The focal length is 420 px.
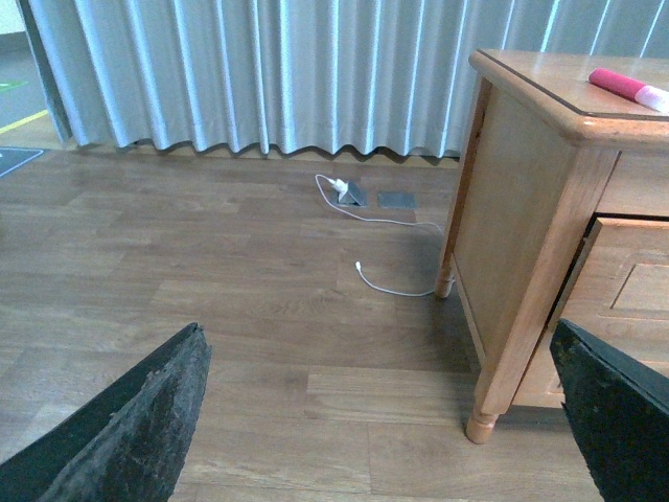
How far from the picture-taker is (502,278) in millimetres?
560

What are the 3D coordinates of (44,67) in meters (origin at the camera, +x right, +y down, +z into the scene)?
(-1.071, -0.700, 1.527)

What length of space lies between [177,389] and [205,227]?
3.892 ft

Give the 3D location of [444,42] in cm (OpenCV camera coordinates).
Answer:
(39.4, -76.3, 147.3)

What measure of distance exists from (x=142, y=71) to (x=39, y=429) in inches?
49.68

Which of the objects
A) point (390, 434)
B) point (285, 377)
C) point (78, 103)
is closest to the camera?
point (390, 434)

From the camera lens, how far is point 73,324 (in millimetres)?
875

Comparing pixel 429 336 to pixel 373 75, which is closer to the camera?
pixel 429 336

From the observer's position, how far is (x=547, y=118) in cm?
39.8

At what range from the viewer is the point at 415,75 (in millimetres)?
1521

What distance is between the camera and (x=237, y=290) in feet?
3.227

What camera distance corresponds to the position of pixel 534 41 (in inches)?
56.39

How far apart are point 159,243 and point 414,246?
0.702 meters

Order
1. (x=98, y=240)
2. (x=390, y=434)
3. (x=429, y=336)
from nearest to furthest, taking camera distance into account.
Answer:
(x=390, y=434) → (x=429, y=336) → (x=98, y=240)

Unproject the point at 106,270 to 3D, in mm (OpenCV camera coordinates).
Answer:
(-566, 33, 1028)

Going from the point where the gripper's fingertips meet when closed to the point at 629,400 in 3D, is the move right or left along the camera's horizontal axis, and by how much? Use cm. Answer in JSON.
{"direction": "right", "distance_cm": 4.5}

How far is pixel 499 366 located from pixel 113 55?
162.8cm

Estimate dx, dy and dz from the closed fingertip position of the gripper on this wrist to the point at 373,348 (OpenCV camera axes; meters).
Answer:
(0.071, 0.164, 0.739)

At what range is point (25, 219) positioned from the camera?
48.18 inches

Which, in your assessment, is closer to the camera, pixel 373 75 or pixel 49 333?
pixel 49 333

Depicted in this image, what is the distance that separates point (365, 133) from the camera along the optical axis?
5.396ft

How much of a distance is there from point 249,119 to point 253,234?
25.21 inches

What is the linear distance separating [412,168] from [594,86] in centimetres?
120.0

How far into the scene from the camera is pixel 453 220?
854 mm

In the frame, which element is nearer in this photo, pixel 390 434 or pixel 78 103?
pixel 390 434

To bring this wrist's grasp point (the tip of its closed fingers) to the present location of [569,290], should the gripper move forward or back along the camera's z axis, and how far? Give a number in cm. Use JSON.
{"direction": "forward", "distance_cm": 35.9}

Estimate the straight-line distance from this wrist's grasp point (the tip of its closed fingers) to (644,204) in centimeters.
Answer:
42.5
